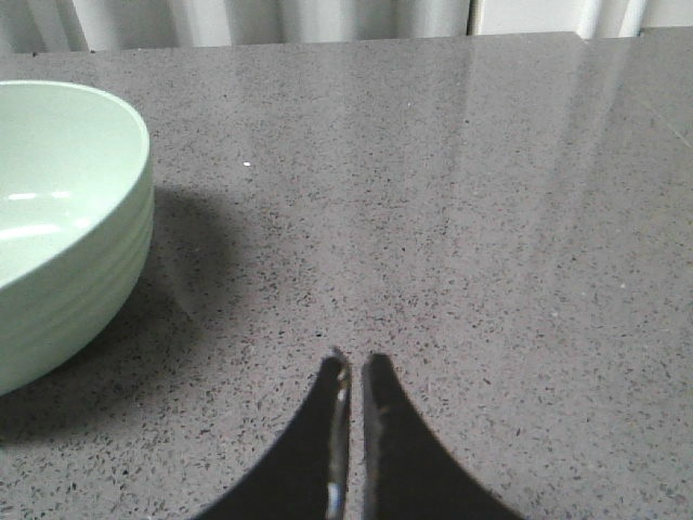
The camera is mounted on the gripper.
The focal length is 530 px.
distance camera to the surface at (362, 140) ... 0.436 m
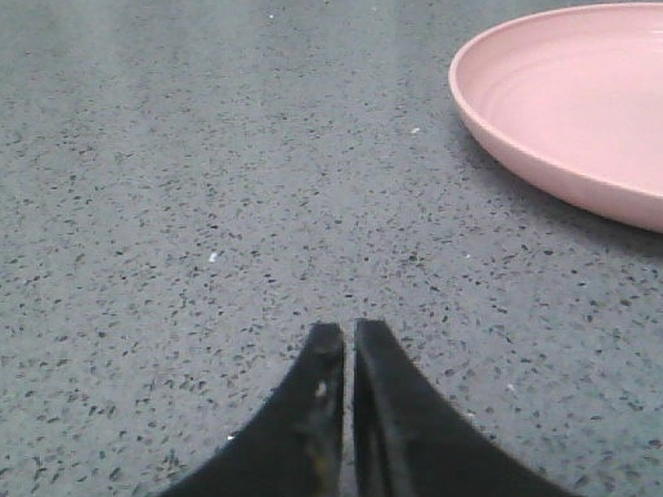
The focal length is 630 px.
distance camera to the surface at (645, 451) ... 0.154 m
